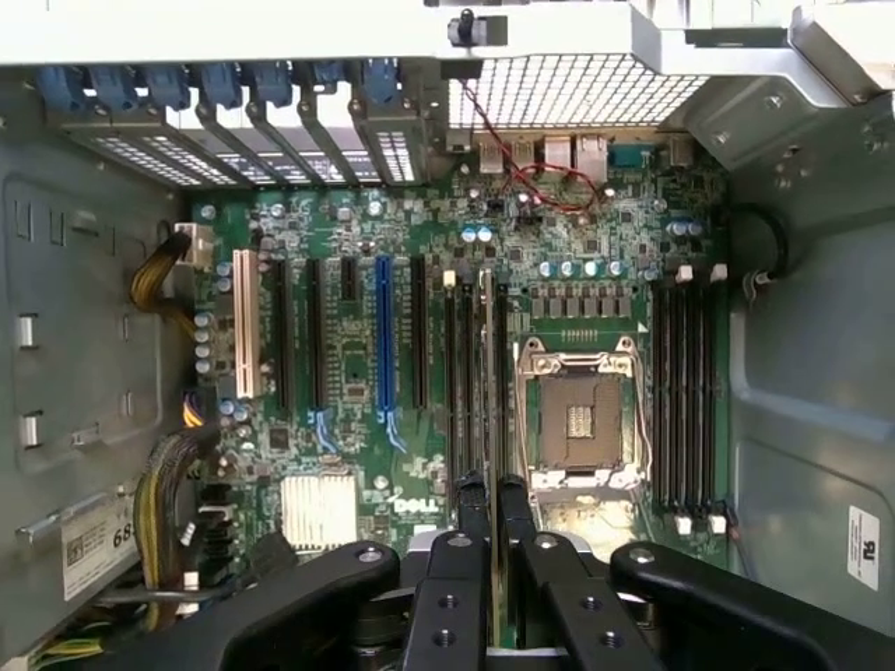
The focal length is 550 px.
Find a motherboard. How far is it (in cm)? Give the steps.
Pixel: (399, 341)
Opposite edges: (196, 360), (724, 354)
Apparent span = √((724 - 196)² + (360 - 354)²) = 528 px
Actual span ≈ 31.5 cm
Distance from the camera = focal length · actual span / apparent span = 550 · 31.5 / 528 = 32.8 cm
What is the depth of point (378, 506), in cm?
33.4
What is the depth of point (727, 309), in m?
0.327
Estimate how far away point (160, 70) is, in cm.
20.1
